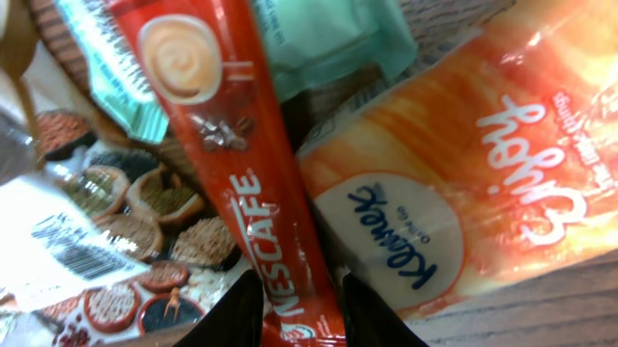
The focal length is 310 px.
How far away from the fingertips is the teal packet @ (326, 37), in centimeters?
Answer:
Approx. 7.0 cm.
